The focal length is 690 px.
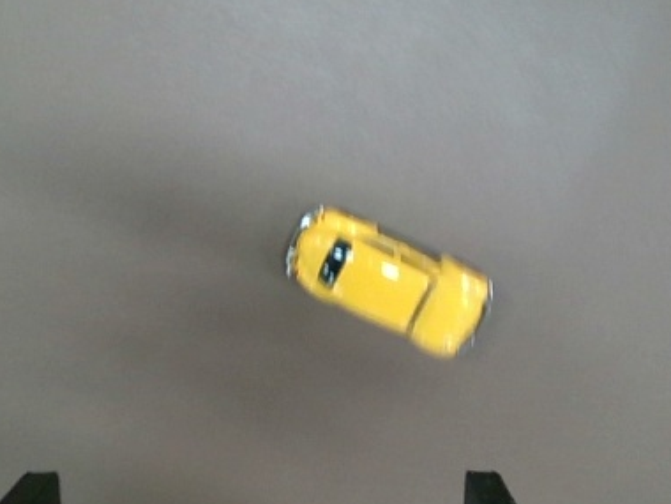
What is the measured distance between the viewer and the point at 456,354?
1.288 ft

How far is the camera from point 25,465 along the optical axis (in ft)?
1.315

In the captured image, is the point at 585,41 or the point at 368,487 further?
the point at 368,487

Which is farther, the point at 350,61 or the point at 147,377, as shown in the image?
the point at 147,377

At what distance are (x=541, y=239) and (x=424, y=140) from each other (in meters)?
0.085

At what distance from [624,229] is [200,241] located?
0.760 ft

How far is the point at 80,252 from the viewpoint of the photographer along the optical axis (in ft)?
1.227

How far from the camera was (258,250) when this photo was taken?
377 millimetres

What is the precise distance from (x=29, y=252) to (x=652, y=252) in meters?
0.344

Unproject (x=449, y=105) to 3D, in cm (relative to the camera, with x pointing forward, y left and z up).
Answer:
(36.2, -6.0, 7.8)

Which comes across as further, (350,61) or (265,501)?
(265,501)

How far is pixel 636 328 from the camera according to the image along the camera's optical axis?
391mm

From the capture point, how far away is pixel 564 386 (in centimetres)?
39.7

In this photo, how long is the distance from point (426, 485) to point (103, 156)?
264 millimetres

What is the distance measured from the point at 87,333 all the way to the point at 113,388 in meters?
0.036

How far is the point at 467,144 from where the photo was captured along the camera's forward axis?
367 mm

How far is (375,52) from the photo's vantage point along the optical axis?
355mm

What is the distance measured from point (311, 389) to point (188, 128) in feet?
0.533

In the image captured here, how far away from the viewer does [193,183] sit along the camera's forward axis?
368mm

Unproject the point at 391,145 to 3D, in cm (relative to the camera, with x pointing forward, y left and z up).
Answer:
(36.6, -2.9, 5.7)

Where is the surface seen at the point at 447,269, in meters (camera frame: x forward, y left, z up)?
(0.365, -0.059, -0.009)
